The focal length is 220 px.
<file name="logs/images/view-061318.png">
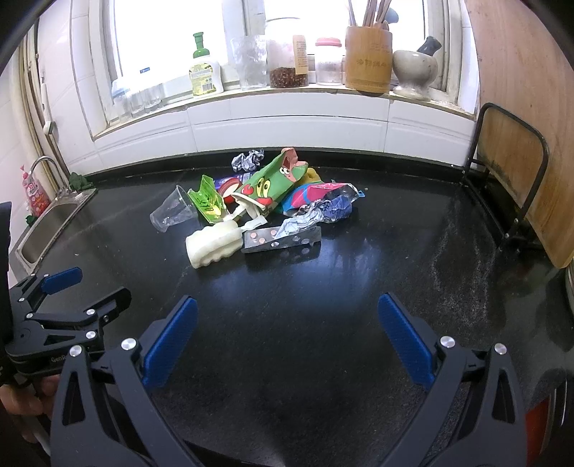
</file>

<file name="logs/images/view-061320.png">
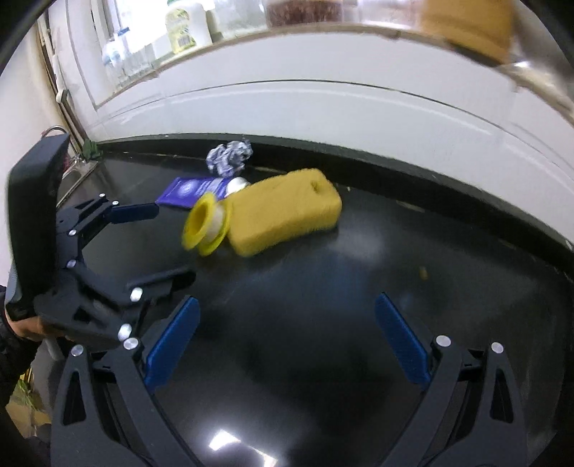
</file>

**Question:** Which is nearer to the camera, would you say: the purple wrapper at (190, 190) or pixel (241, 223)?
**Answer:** pixel (241, 223)

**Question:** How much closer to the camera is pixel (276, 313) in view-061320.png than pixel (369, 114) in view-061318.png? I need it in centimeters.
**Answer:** 21.3 centimetres

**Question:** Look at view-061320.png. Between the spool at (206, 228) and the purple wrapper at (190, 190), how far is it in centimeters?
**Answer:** around 11.4 centimetres

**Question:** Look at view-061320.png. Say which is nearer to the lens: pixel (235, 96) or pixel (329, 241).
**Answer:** pixel (329, 241)

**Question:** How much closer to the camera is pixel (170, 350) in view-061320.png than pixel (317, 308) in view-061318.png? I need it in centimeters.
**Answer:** 17.0 centimetres

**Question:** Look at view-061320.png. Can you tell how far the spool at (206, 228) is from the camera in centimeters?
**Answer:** around 17.3 centimetres

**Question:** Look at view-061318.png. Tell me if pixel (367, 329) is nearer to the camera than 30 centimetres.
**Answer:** yes

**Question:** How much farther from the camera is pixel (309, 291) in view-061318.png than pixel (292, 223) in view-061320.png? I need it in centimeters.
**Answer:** 7.6 centimetres

